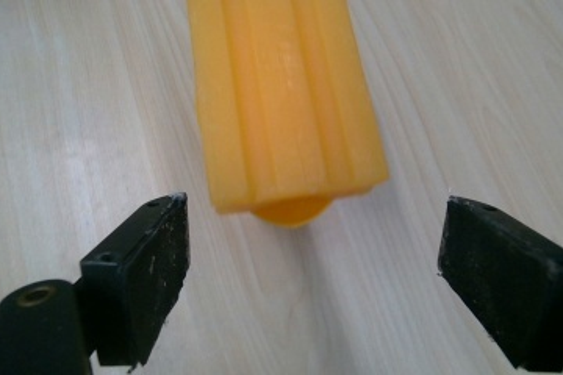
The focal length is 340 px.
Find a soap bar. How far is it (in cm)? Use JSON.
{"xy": [294, 153], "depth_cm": 13.2}
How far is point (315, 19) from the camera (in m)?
0.146
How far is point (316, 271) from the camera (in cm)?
20.7
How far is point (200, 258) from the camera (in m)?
0.203
